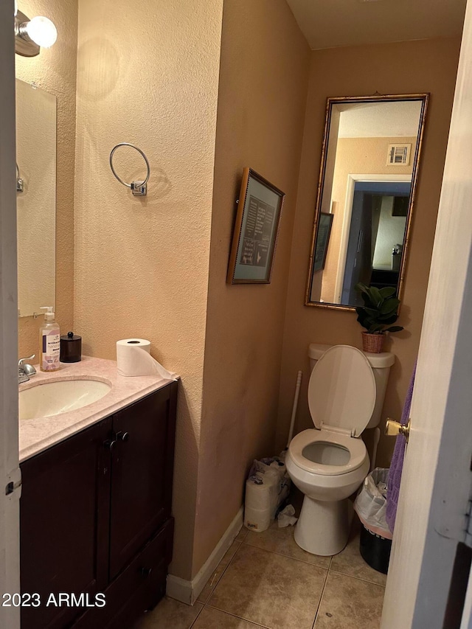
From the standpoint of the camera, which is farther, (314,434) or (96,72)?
(314,434)

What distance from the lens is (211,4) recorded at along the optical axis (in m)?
1.42

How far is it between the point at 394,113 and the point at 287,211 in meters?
0.78

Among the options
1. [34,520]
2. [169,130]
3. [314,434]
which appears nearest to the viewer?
[34,520]

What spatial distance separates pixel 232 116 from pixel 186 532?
1637 millimetres

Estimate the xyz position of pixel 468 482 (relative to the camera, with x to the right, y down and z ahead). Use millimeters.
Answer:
(230, 166, 414)

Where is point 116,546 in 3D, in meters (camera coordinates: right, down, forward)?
(-0.38, 0.75, 1.35)

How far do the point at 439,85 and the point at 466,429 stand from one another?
242 centimetres

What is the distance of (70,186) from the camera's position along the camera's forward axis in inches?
66.3

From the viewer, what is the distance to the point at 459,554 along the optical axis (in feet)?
1.38

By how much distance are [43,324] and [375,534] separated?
1.74 meters

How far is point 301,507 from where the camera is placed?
2.35 meters

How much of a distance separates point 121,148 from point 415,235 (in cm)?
163

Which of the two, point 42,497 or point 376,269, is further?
point 376,269

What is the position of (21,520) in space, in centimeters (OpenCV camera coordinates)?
(-50, 48, 97)

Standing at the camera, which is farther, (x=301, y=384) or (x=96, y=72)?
(x=301, y=384)

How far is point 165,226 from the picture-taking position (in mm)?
1578

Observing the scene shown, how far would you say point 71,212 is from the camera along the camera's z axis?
1.71 m

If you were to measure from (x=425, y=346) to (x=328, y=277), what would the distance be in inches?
67.3

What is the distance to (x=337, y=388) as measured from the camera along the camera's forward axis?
2328 millimetres

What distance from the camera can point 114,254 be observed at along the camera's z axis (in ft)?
5.48

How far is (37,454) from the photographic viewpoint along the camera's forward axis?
1.00 m

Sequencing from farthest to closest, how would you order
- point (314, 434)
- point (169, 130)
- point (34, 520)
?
point (314, 434), point (169, 130), point (34, 520)
